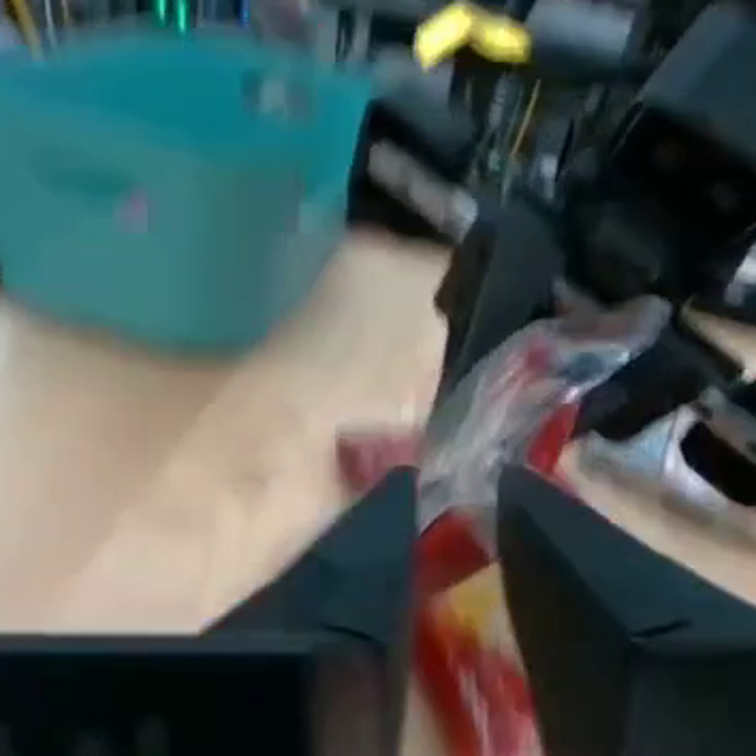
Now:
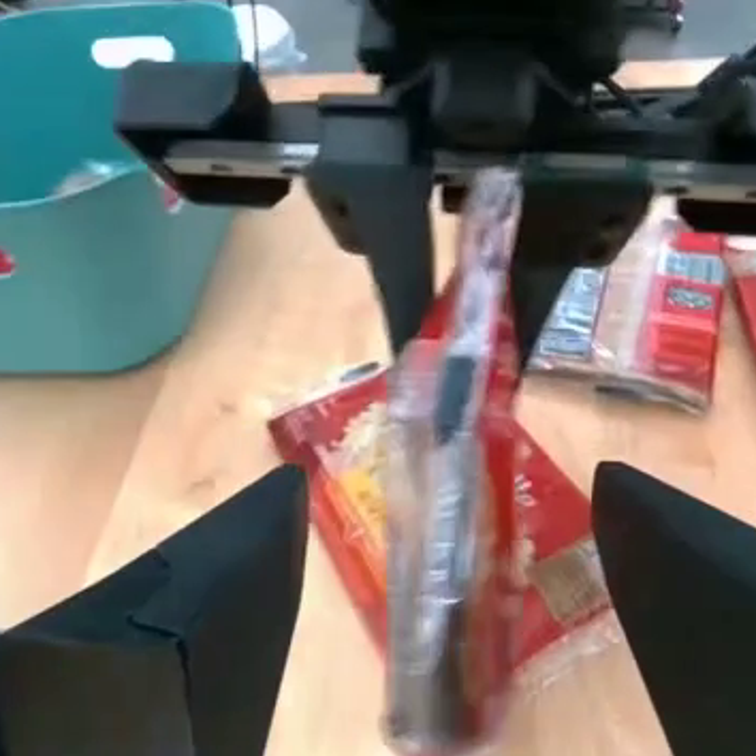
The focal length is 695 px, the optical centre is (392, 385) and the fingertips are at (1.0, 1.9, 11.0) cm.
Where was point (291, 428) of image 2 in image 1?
[361, 450]
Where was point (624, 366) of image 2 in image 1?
[693, 490]
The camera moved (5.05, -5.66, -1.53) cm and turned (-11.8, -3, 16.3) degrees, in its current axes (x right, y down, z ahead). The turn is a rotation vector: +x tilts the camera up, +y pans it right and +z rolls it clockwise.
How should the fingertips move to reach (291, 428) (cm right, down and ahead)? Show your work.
In image 1: (361, 450)
Lens distortion: small
Corrected for the turn = (361, 450) rotated by (11.8, 3, -16.3) degrees = (396, 309)
Disparity in y = 309 - 428 = -119 px
Pixels from centre = 309 - 385 = -76 px
Depth = (focal length · move down - pixels from centre · move ahead) / disparity = (695 · (-5.66) - (-76) · (-1.53)) / (-119) = (-3933.7 - 116.28) / (-119) = -4049.98 / (-119) = 34.0 cm
Right of the camera = (x - centre x) · depth / focal length = (291 - 392) · 34.0 / 695 = -4.9 cm
Down from the camera = (y - centre y) · depth / focal length = (428 - 385) · 34.0 / 695 = 2.1 cm
From the fingertips = (right, down, depth) - fingertips = (-4.9, 2.1, 34.0) - (1.0, 1.9, 11.0) = (-5.9, 0.2, 23.0) cm
Between the fingers? no
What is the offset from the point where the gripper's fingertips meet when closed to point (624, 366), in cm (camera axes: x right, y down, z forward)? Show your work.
In image 1: (693, 490)
Lens distortion: small
Corrected for the turn = (693, 490) rotated by (11.8, 3, -16.3) degrees = (735, 252)
Disparity in y = 252 - 366 = -114 px
Pixels from centre = 252 - 385 = -133 px
Depth = (focal length · move down - pixels from centre · move ahead) / disparity = (695 · (-5.66) - (-133) · (-1.53)) / (-114) = (-3933.7 - 203.49) / (-114) = -4137.19 / (-114) = 36.3 cm
Right of the camera = (x - centre x) · depth / focal length = (624 - 392) · 36.3 / 695 = 12.1 cm
Down from the camera = (y - centre y) · depth / focal length = (366 - 385) · 36.3 / 695 = -1.0 cm
From the fingertips = (right, down, depth) - fingertips = (12.1, -1.0, 36.3) - (1.0, 1.9, 11.0) = (11.1, -2.9, 25.3) cm
Between the fingers? no
